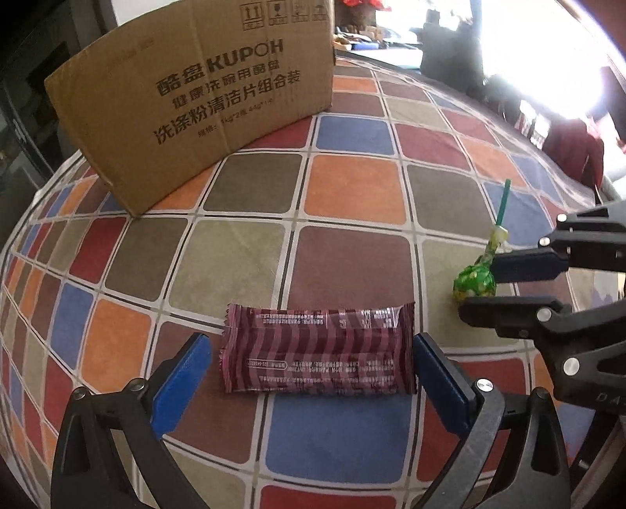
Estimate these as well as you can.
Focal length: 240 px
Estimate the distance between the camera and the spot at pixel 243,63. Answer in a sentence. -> The depth is 4.9 inches.
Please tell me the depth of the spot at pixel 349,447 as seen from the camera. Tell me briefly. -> 3.5 inches or so.
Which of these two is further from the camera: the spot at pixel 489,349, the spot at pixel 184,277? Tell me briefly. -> The spot at pixel 184,277, by depth.
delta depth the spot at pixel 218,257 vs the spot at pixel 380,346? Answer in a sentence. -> That's about 1.5 inches.
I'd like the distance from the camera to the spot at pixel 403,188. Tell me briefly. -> Roughly 6.2 inches.
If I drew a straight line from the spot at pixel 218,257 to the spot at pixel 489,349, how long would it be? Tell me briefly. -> roughly 6.7 inches
